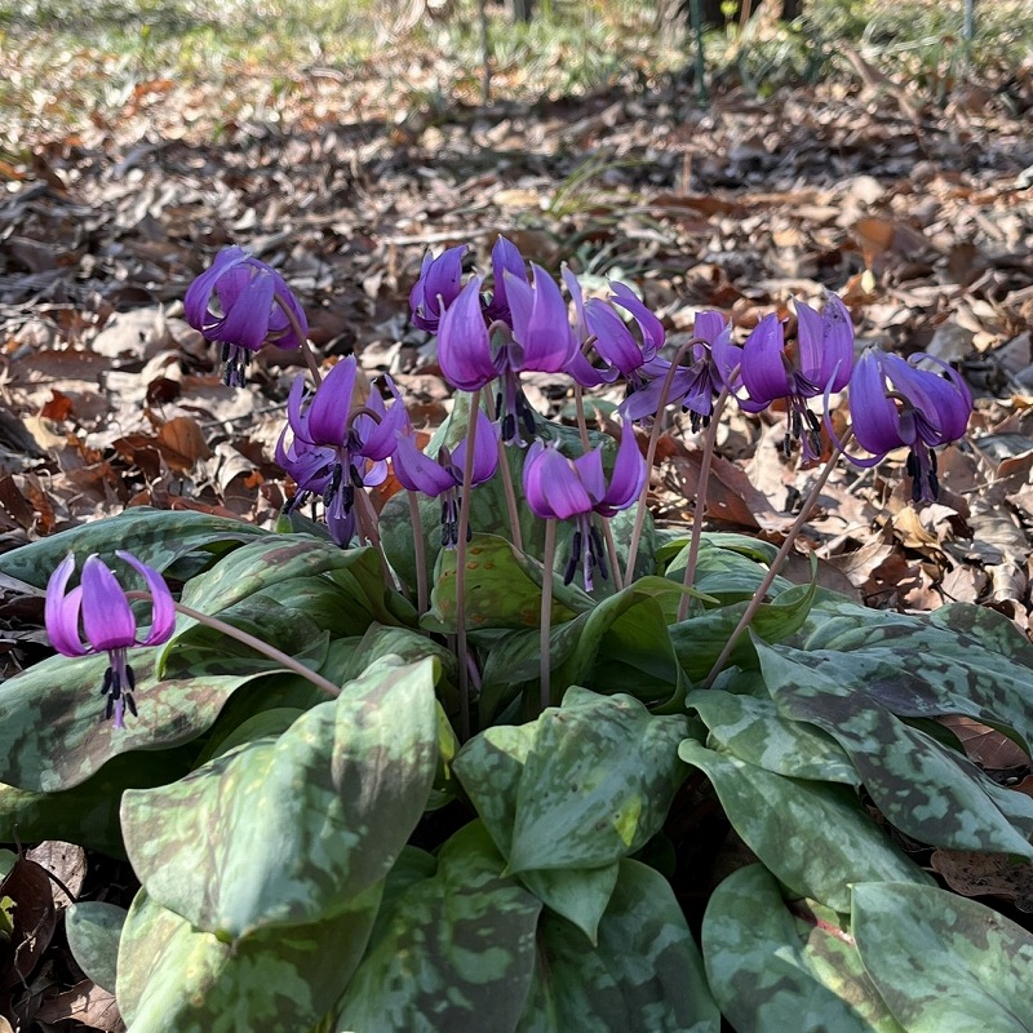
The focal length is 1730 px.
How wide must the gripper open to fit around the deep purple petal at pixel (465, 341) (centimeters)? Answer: About 1.4 centimeters.
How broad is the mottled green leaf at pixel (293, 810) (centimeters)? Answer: About 5.0 centimeters.
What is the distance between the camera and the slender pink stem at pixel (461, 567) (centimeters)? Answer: About 55.3 centimeters.
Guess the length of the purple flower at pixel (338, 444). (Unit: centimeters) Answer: About 5.7 centimeters.
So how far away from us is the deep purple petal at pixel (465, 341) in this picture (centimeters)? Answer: About 47.5 centimeters.
